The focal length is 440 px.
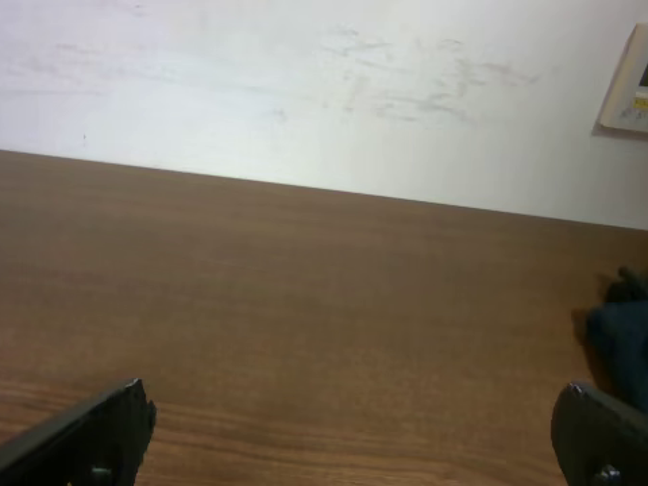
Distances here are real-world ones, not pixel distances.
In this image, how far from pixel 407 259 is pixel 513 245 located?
0.156m

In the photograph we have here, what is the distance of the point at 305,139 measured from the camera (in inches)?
23.53

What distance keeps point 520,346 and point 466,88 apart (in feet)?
1.083

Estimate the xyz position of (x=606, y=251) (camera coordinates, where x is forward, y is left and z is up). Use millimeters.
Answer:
(546, -369, -11)

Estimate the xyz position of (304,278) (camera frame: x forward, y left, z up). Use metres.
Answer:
(0.434, 0.018, -0.035)

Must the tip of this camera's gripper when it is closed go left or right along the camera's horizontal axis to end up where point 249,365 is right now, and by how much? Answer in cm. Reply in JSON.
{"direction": "left", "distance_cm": 6.1}

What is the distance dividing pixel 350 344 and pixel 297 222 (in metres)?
0.214

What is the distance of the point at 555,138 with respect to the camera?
55.4 cm

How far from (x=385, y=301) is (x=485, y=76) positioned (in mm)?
320

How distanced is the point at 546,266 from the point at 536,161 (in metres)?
0.161

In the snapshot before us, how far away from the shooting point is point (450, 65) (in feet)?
1.732

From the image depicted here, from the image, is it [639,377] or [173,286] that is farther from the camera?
[173,286]

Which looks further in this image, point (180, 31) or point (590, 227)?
point (590, 227)

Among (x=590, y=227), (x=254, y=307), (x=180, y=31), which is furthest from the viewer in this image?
(x=590, y=227)

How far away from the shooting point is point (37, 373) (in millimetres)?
308

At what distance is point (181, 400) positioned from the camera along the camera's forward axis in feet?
0.979

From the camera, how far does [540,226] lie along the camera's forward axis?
0.592m

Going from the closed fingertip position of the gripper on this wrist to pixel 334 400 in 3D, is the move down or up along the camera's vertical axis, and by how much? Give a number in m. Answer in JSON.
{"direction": "down", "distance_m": 0.076}

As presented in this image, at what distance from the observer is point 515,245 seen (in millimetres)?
536

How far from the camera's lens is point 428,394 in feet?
1.045

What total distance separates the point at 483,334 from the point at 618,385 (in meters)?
0.109

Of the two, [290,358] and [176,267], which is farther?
[176,267]

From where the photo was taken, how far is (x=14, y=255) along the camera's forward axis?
422 millimetres

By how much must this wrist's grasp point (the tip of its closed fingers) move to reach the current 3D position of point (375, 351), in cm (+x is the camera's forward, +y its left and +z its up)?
(25.8, -3.7, -5.3)

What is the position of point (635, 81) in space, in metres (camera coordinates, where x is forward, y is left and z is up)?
(0.497, -0.373, 0.193)

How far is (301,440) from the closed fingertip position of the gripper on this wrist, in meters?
0.206

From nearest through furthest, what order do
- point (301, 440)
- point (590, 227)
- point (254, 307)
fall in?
point (301, 440), point (254, 307), point (590, 227)
